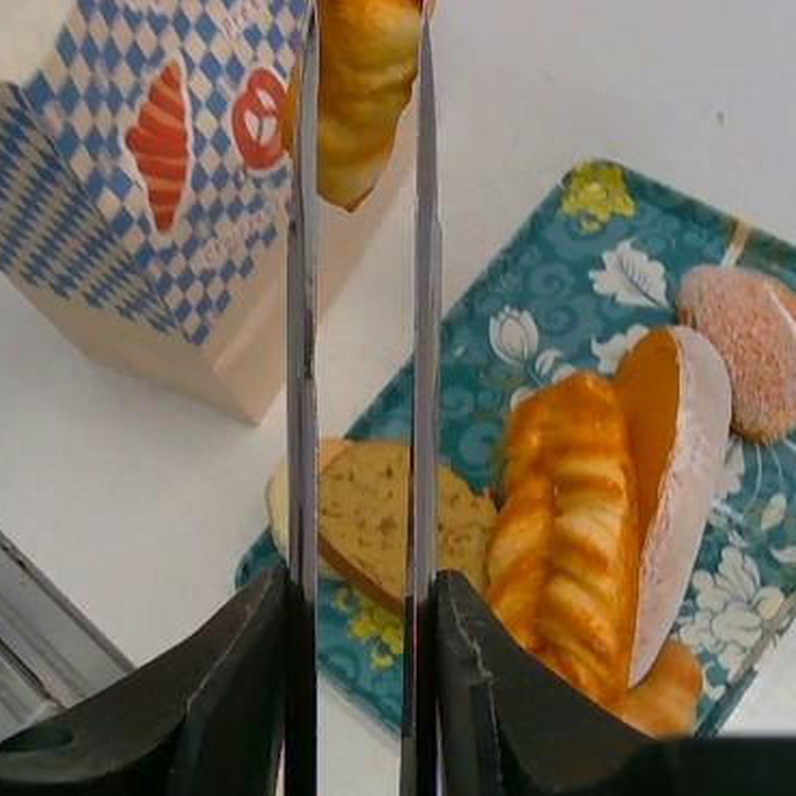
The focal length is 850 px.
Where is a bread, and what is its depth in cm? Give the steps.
Location: (367, 1)
Edge pixels: (320, 87), (410, 87)
Size in pixels = 410 - 320 = 90 px
Actual size ~ 1.6 cm
Distance from the camera = focal length * actual size / size in pixels = 850 * 1.6 / 90 = 15.1 cm
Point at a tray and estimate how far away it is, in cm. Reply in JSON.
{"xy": [583, 277], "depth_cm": 54.7}
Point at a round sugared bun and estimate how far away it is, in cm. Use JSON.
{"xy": [756, 320], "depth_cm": 45.9}
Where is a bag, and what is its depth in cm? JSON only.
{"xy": [80, 108], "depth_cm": 32.8}
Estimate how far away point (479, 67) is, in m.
0.633
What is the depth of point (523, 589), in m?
0.413
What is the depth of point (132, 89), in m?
0.356
